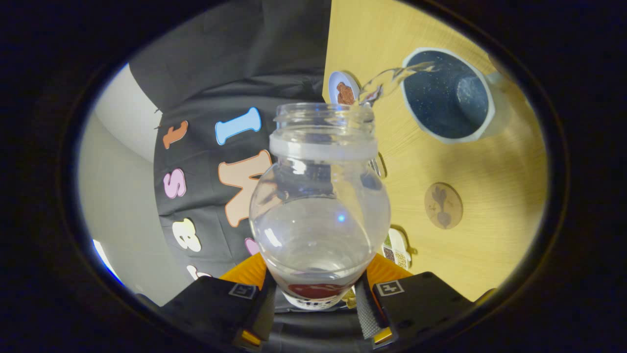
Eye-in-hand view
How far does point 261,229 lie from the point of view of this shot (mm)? About 69 mm
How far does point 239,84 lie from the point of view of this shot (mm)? About 760 mm
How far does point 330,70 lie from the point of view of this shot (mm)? About 428 mm
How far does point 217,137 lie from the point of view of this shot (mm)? About 756 mm
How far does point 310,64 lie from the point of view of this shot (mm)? About 710 mm
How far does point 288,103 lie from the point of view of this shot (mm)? About 746 mm
